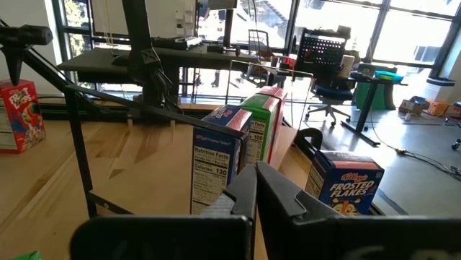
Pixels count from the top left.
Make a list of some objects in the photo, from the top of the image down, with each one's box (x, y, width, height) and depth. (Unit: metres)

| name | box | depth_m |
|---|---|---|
| black office chair | [295, 28, 58, 98] | 2.250 |
| blue plastic tray | [375, 71, 29, 12] | 2.535 |
| cardboard box | [0, 80, 45, 73] | 0.427 |
| cardboard box | [259, 86, 28, 76] | 0.365 |
| cardboard box | [241, 94, 38, 69] | 0.290 |
| orange box | [424, 99, 28, 17] | 3.876 |
| cardboard box | [399, 100, 26, 16] | 3.772 |
| blue cereal box | [191, 105, 60, 109] | 0.221 |
| blue cereal box | [305, 151, 79, 64] | 0.276 |

